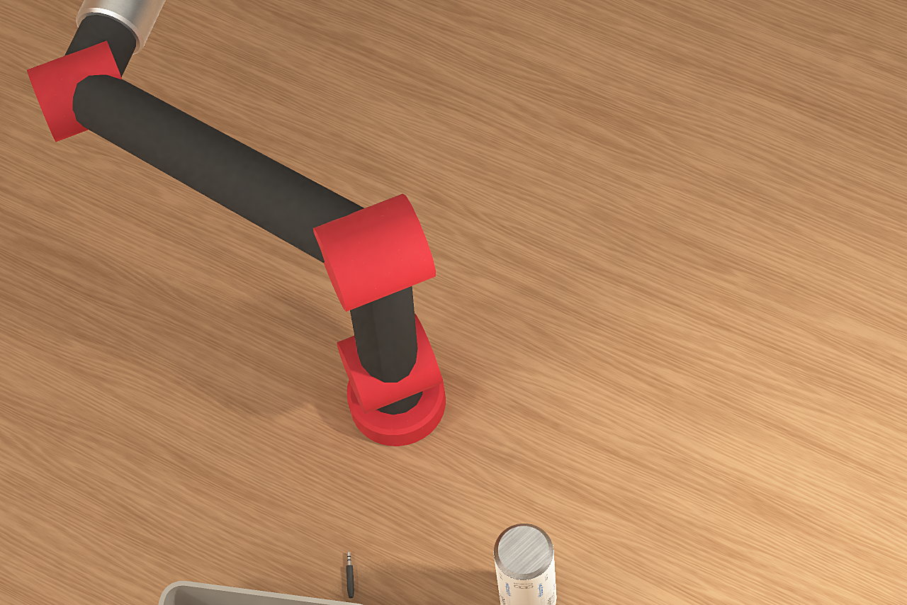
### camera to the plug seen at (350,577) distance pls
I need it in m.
It's roughly 1.88 m from the lens.

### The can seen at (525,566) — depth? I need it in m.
1.74 m.

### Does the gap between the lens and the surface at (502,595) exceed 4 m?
No

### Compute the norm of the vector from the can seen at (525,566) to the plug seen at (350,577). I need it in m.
I get 0.22 m.

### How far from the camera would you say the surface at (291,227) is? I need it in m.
1.64 m from the camera.

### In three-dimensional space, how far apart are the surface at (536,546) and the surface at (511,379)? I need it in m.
Close to 0.27 m.

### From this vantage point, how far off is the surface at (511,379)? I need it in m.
It's roughly 1.97 m from the lens.

